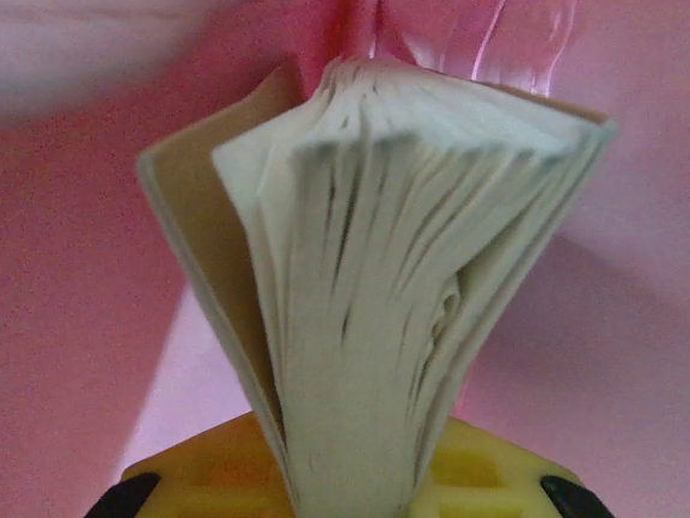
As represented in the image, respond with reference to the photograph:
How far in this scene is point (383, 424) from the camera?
5.7 centimetres

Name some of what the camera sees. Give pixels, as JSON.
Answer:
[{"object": "book", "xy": [405, 268]}]

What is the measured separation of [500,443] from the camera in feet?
0.237

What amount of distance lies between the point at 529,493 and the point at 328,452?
1.04 inches

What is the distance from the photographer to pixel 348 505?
0.191 ft

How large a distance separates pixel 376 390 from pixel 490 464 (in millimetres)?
26

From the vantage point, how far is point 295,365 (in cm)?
5.4

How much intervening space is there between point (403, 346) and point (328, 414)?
1.2 centimetres

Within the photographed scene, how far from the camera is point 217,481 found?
0.069m

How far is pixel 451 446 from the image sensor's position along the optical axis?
7.2cm

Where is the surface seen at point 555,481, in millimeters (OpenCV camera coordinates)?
(28, 29, 62)

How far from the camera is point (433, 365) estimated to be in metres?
0.057

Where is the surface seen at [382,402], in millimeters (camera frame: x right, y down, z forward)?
(4, 17, 56)

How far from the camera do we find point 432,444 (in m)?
0.060
